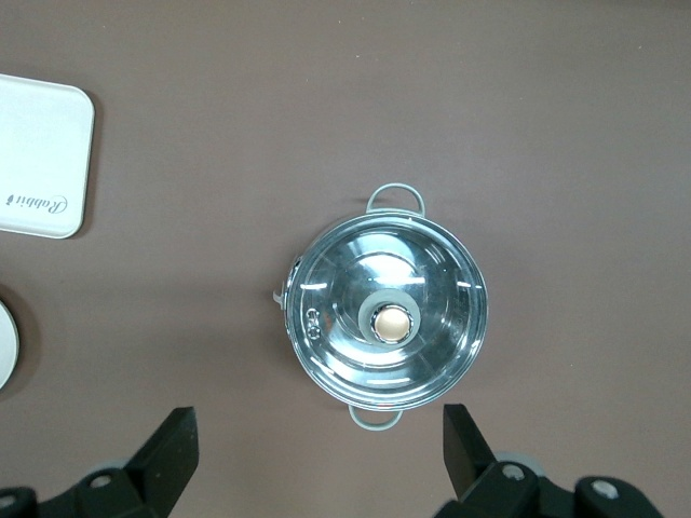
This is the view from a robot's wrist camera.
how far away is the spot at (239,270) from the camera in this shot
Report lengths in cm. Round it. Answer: Roughly 63 cm.
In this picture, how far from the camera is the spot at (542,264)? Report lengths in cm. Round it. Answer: Estimated at 63 cm.
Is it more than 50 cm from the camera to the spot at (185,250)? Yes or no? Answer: Yes.
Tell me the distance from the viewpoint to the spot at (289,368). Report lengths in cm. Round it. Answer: Looks like 64 cm.
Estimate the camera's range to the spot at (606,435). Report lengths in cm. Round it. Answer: Maybe 65 cm.
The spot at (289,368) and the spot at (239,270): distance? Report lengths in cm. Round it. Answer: Straight line: 17 cm.
